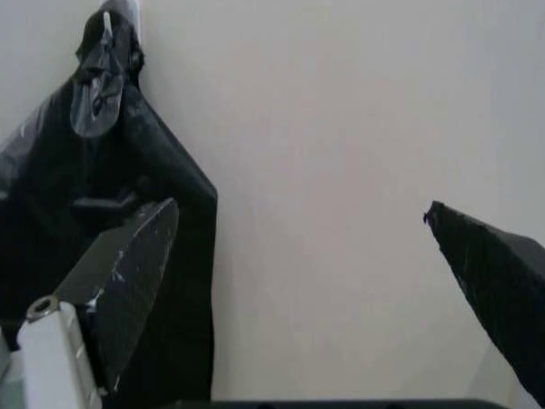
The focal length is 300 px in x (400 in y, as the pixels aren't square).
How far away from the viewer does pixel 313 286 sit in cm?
42.8

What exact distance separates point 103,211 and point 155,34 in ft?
0.598

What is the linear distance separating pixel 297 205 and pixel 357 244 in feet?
0.316

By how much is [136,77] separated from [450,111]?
417 mm

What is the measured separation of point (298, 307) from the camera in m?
0.431

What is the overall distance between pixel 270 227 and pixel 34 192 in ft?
0.958

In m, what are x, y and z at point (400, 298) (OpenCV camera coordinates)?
(0.188, 0.104, 0.434)

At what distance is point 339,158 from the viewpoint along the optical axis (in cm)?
40.7

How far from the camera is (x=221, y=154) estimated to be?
402 millimetres

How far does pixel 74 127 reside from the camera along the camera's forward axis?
327mm

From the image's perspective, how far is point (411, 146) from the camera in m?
0.408

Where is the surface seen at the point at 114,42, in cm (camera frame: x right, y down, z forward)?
(-18.6, -14.3, 34.3)

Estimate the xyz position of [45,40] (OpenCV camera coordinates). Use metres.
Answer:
(-0.296, -0.160, 0.377)

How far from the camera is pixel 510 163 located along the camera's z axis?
0.415 m

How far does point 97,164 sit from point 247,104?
7.62 inches

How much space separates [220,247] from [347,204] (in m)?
0.185

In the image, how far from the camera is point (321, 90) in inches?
15.59

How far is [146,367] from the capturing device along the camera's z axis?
37.5 cm
